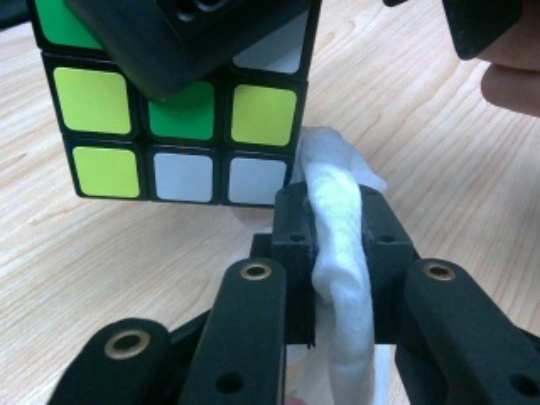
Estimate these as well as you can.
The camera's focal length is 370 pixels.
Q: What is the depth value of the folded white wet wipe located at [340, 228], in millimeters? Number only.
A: 81
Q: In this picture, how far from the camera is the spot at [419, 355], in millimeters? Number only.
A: 67
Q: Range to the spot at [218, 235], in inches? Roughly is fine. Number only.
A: 7
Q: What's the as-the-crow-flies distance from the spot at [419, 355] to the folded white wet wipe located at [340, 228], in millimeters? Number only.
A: 29
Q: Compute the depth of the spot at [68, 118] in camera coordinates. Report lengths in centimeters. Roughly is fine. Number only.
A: 8
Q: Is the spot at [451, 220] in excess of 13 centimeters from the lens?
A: yes
